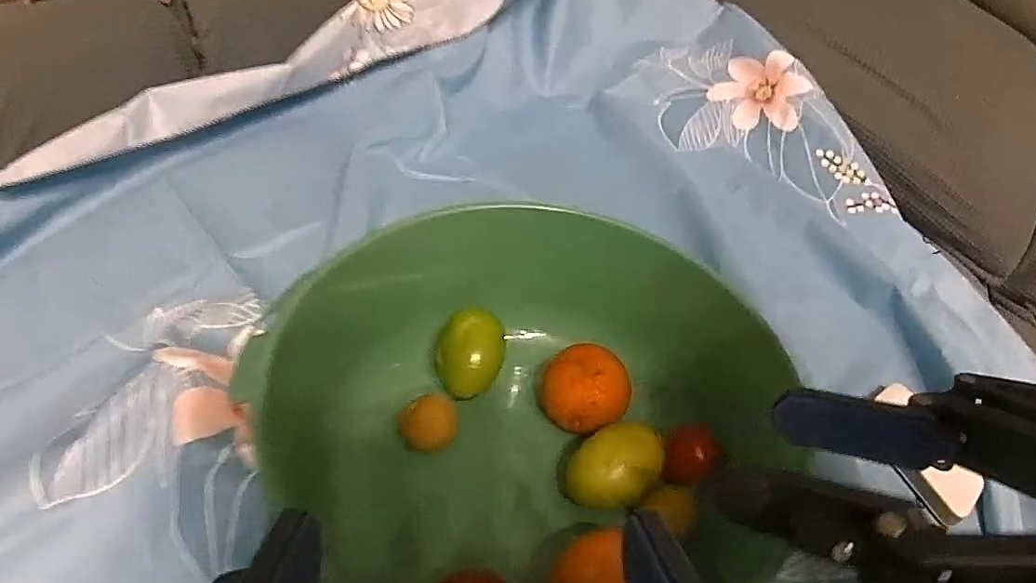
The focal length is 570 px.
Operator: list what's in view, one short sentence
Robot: A green bowl of orange, yellow-green, red and brownish round fruits on a blue floral cloth, with black gripper parts and a white object at the right.
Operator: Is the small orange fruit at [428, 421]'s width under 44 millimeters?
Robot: yes
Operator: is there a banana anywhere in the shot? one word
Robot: No
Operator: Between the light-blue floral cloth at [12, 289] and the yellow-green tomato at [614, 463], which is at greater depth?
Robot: the light-blue floral cloth
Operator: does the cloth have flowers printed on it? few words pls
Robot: Yes, it has printed flowers.
